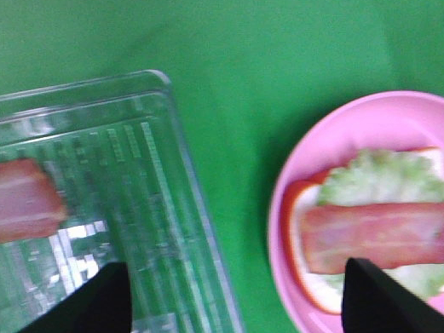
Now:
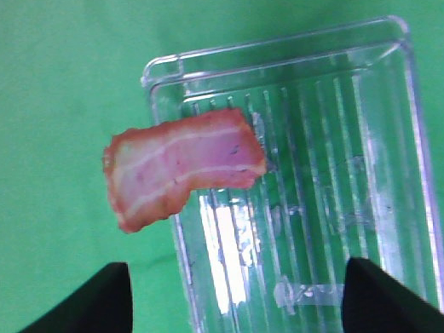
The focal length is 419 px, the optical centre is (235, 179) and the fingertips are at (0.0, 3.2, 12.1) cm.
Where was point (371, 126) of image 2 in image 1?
[164, 166]
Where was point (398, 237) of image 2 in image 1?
[203, 263]
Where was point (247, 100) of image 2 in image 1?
[40, 149]
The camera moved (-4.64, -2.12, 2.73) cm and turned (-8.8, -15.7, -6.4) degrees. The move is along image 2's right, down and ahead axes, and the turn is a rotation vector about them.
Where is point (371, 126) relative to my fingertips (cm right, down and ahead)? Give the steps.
Same point in image 1: (164, 166)
Lens distortion: small
Without the rotation = (164, 166) rotated by (8.8, 15.7, 6.4) degrees = (285, 99)
Disparity in x = 285 - 371 = -86 px
Pixels from centre = 285 - 235 = 50 px
Depth = (focal length × move right - pixels from centre × move ahead) / disparity = (419 × (-4.64) - 50 × 2.73) / (-86) = (-1944.16 - 136.5) / (-86) = -2080.66 / (-86) = 24.2 cm
Right of the camera = (x - centre x) × depth / focal length = (371 - 235) × 24.2 / 419 = 7.9 cm
Down from the camera = (y - centre y) × depth / focal length = (126 - 179) × 24.2 / 419 = -3.1 cm
Offset = (right, down, depth) - fingertips = (7.9, -3.1, 24.2) - (0.0, 3.2, 12.1) = (7.9, -6.3, 12.1) cm
Between the fingers? no
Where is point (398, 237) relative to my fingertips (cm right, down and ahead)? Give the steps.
Same point in image 1: (203, 263)
Lens distortion: small
Without the rotation = (203, 263) rotated by (8.8, 15.7, 6.4) degrees = (313, 200)
Disparity in x = 313 - 398 = -85 px
Pixels from centre = 313 - 235 = 78 px
Depth = (focal length × move right - pixels from centre × move ahead) / disparity = (419 × (-4.64) - 78 × 2.73) / (-85) = (-1944.16 - 212.94) / (-85) = -2157.1 / (-85) = 25.4 cm
Right of the camera = (x - centre x) × depth / focal length = (398 - 235) × 25.4 / 419 = 9.9 cm
Down from the camera = (y - centre y) × depth / focal length = (237 - 179) × 25.4 / 419 = 3.5 cm
Offset = (right, down, depth) - fingertips = (9.9, 3.5, 25.4) - (0.0, 3.2, 12.1) = (9.9, 0.3, 13.3) cm
Between the fingers? no
